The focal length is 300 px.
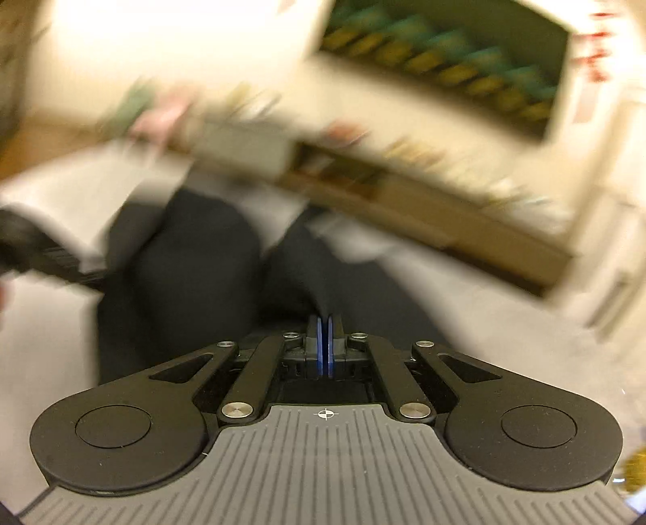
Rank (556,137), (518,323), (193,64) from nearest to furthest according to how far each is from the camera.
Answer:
(518,323)
(556,137)
(193,64)

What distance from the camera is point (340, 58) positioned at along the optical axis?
1.439 meters

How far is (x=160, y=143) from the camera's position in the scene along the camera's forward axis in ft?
5.936

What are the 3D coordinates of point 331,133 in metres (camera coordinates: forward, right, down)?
(1.618, 0.017, -0.754)

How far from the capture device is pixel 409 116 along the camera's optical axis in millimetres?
1601

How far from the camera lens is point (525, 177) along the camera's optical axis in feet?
5.183

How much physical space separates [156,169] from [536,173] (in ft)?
6.585

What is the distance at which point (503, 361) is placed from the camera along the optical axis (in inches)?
13.64

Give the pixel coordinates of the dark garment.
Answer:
[194,275]

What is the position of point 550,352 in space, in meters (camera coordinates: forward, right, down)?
(0.390, 0.370, 0.143)

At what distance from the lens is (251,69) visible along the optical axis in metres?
1.673

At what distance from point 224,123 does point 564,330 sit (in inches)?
69.46

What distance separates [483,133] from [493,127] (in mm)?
78

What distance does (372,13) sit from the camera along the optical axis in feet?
4.070

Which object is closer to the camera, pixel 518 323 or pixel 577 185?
pixel 518 323

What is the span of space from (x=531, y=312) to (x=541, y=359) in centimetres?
14.2

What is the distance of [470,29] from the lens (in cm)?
114.4
